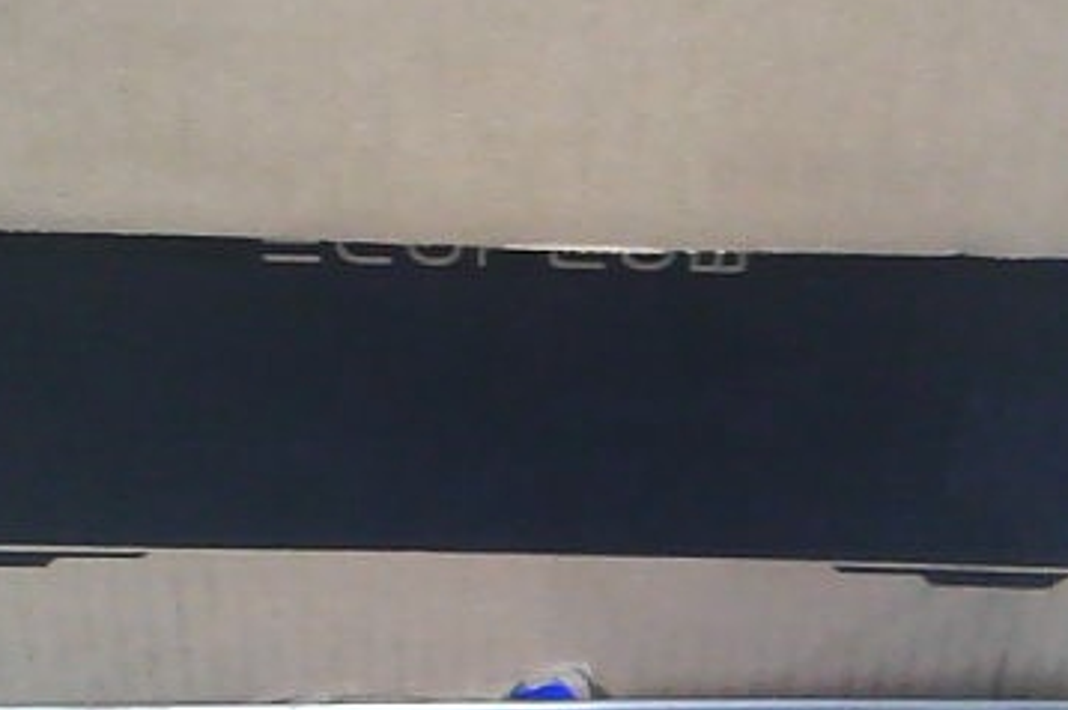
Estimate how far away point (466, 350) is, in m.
0.26
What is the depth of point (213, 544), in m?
0.28
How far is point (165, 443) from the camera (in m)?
0.27
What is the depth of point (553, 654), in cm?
29.9
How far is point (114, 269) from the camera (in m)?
0.25
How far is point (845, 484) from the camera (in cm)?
27.8
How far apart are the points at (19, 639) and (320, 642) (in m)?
0.06
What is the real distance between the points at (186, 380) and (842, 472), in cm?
12.3
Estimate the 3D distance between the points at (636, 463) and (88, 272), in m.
0.10
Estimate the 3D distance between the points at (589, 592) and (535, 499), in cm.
2.6
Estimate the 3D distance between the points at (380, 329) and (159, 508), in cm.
5.8
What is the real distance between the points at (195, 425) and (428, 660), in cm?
7.1
